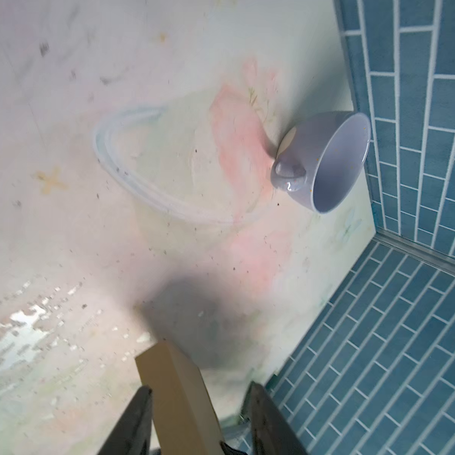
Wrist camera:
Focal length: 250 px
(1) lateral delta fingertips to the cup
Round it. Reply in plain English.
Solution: Something like 6 in right.
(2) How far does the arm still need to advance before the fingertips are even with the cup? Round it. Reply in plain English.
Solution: Around 9 in forward.
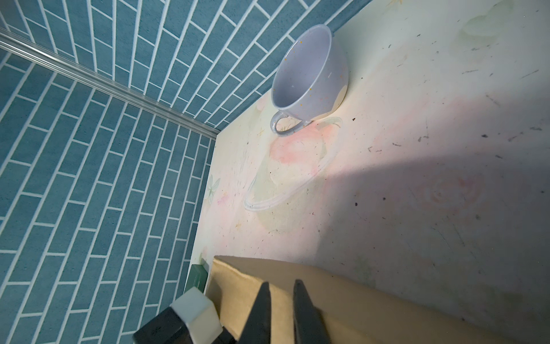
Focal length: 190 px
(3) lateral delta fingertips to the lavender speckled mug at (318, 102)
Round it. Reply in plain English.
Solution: Something like 2 in right.
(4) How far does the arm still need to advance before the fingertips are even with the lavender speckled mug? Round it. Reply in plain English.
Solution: Around 9 in forward.
